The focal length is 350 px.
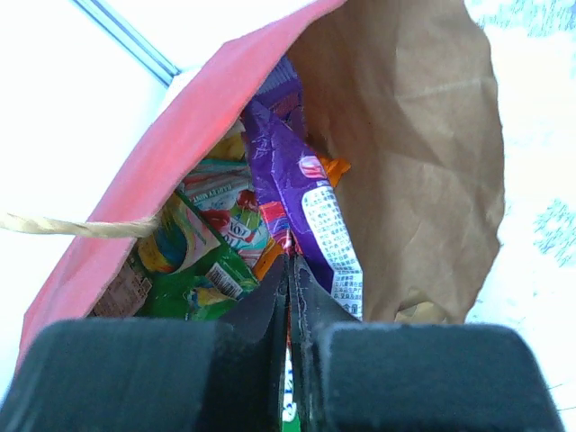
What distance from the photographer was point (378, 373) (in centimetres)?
3.1

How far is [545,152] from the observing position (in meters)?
0.245

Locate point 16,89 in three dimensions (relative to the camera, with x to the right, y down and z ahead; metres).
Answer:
(-0.377, -0.179, 0.478)

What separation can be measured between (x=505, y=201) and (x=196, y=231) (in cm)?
24.9

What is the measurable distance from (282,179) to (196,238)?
0.683 ft

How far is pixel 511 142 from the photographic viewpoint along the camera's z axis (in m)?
0.261

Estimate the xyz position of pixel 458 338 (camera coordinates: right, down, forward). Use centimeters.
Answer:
(1.6, 1.1, 3.3)

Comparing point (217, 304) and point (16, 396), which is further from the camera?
point (217, 304)

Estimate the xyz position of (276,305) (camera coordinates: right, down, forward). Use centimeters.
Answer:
(-0.4, 2.2, 9.0)

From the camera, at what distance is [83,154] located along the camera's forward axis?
55.2cm

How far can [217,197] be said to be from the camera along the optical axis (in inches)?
12.60

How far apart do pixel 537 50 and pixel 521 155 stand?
0.326 feet

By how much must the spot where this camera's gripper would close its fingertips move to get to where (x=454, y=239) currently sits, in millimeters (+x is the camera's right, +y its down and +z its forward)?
(107, -6, 81)

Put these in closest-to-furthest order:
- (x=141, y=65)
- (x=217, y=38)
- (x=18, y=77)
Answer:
(x=18, y=77), (x=217, y=38), (x=141, y=65)

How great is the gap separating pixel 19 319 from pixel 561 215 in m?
0.630

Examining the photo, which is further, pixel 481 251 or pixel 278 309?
pixel 481 251

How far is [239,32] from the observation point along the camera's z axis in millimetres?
544

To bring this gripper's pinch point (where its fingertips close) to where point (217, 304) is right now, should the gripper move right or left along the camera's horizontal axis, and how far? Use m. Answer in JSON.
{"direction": "left", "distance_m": 0.063}

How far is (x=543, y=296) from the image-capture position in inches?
8.28

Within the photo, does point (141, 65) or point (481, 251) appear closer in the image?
point (481, 251)

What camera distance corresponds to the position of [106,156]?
581mm

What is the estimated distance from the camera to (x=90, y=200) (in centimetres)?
56.2

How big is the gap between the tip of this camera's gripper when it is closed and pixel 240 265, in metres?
0.166

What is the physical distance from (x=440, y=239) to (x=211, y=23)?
49.5cm

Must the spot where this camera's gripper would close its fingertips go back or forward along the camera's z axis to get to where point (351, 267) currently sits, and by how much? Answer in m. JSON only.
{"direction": "back", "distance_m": 0.020}

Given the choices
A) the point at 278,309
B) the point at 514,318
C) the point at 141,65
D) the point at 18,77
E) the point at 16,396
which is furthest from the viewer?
the point at 141,65

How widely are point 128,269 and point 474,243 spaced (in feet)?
0.943
